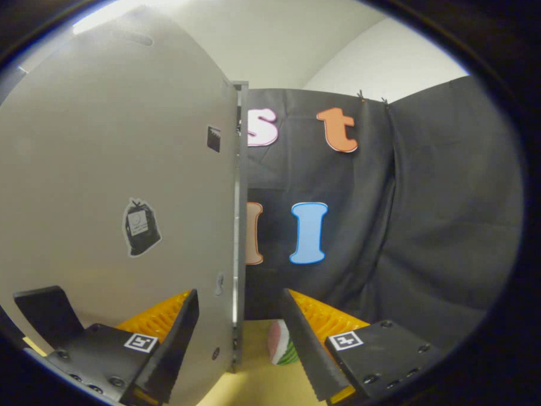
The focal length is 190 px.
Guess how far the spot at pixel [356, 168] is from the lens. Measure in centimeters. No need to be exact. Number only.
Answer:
81
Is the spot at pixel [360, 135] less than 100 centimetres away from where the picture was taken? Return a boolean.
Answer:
True
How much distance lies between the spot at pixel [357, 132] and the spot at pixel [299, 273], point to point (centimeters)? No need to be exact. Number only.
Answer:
80
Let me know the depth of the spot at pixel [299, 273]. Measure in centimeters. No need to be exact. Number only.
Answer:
82
